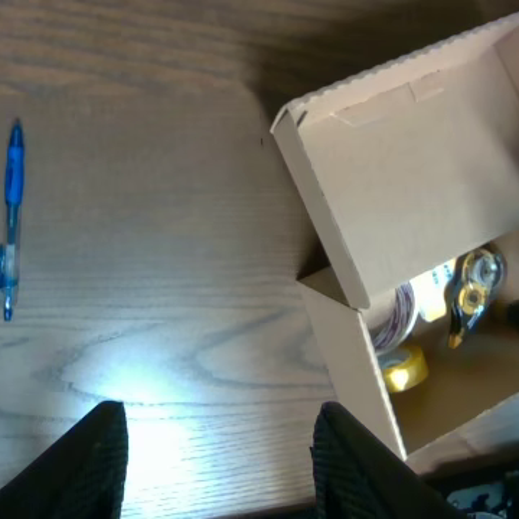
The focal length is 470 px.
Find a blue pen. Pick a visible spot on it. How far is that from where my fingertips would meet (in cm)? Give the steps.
Where the fingertips would meet: pixel (211, 426), depth ≈ 9.5 cm
Blue pen: pixel (6, 261), depth ≈ 34.6 cm
Ahead = object depth - fingertip depth = 34.6 - 9.5 = 25.1 cm
Right of the fingertips ≈ -15.4 cm
Down from the fingertips ≈ -3.3 cm
Distance = √(ahead² + right² + down²) = √(25.1² + (-15.4)² + (-3.3)²) = 29.6 cm
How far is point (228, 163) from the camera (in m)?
0.381
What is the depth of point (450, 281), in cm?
42.9
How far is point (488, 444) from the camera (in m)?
0.508
